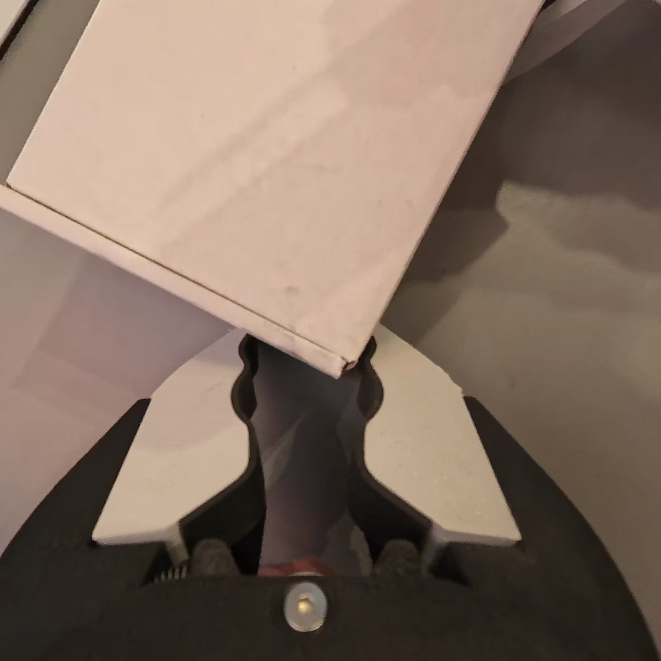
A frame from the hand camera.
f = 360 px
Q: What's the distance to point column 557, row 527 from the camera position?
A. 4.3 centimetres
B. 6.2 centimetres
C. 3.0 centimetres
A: B.
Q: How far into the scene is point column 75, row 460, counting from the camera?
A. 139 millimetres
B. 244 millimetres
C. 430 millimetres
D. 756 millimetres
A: A.
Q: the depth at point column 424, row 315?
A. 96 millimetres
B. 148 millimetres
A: B.
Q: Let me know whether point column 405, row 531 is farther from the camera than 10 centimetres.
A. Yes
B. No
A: B.
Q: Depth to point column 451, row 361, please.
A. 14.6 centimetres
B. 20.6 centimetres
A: A.
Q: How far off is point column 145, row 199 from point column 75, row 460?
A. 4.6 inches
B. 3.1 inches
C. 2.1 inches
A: A.
